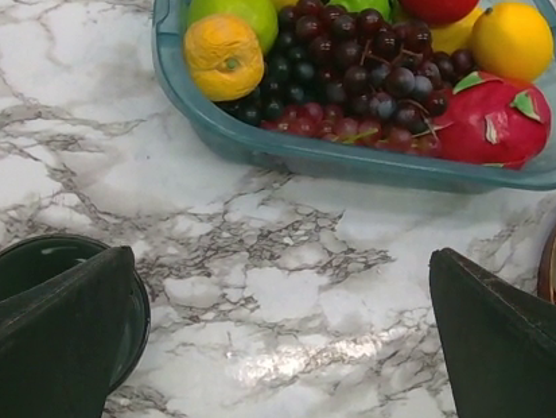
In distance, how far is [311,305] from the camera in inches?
15.69

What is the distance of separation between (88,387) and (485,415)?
87 millimetres

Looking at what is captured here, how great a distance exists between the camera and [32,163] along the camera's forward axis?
0.382m

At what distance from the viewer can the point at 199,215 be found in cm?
40.2

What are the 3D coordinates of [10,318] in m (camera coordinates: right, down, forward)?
(-0.048, 0.020, 0.096)

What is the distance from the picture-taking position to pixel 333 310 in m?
0.402

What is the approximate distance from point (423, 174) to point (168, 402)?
233mm

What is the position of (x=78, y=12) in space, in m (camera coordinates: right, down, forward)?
(-0.165, -0.163, 0.439)

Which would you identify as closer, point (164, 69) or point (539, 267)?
point (164, 69)

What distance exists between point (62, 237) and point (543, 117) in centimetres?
36.6

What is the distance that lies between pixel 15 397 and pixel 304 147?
272mm

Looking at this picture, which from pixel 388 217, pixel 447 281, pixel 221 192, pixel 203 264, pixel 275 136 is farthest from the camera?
pixel 388 217

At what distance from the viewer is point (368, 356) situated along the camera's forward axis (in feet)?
1.300

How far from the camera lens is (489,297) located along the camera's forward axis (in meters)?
0.103

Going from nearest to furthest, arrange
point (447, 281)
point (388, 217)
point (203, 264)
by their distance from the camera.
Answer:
point (447, 281), point (203, 264), point (388, 217)

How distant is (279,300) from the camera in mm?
394

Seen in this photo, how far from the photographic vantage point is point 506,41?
433 millimetres

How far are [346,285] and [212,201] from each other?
0.123 meters

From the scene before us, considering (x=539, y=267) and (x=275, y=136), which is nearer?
(x=275, y=136)

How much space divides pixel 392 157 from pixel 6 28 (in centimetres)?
31.5

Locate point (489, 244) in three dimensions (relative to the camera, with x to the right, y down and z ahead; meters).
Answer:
(0.190, 0.032, 0.466)

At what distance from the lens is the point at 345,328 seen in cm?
40.0

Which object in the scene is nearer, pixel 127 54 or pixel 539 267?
pixel 127 54
